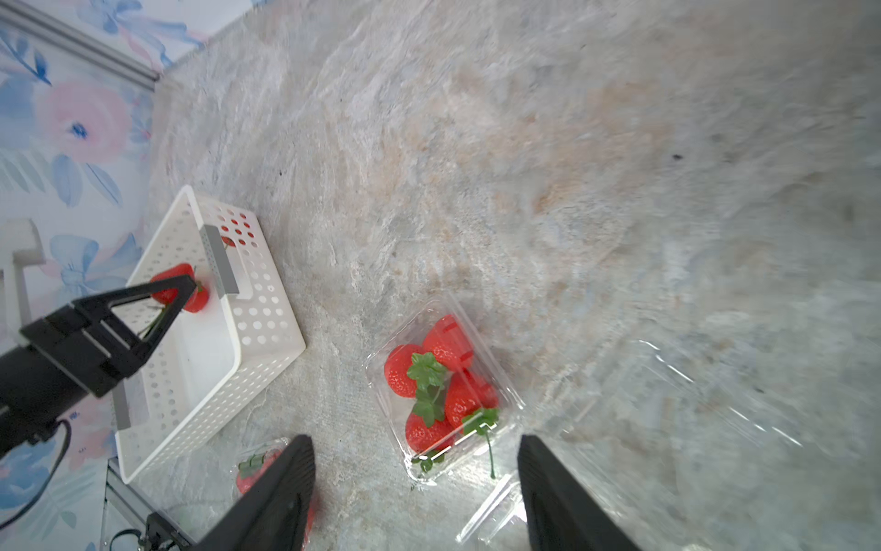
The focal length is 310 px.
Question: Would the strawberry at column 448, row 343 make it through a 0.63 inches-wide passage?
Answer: Nope.

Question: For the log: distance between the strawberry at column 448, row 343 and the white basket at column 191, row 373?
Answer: About 17.6 inches.

